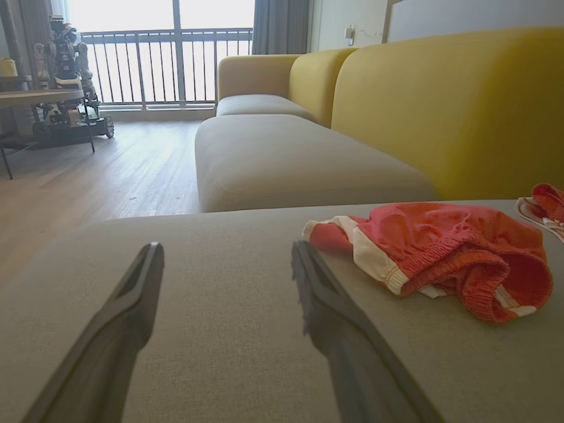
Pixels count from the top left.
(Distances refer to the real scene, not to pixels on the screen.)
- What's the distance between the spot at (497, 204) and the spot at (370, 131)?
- Close to 76.6 centimetres.
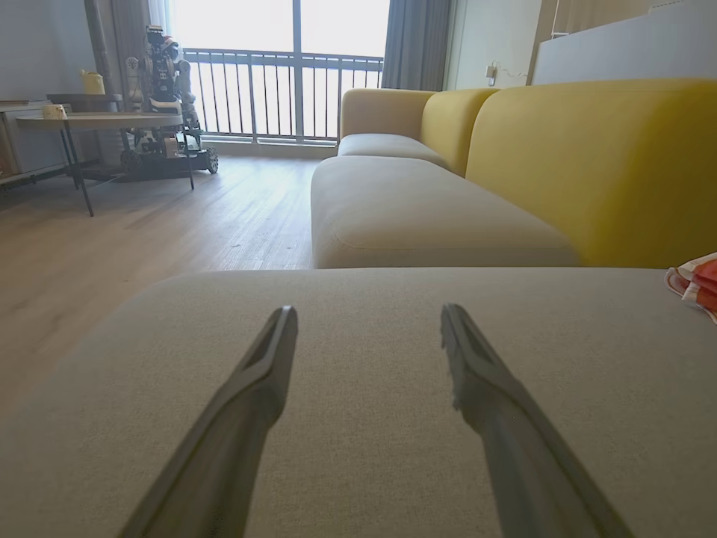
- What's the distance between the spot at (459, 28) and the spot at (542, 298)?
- Close to 325.1 centimetres.
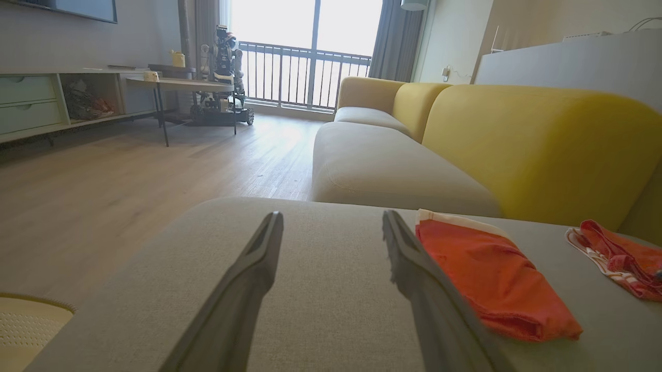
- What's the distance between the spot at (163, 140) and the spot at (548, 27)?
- Close to 281.9 centimetres.
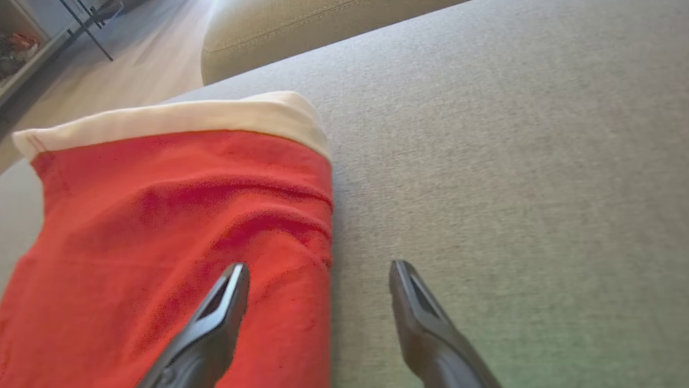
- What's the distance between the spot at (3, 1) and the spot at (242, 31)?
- Close to 229.6 centimetres.
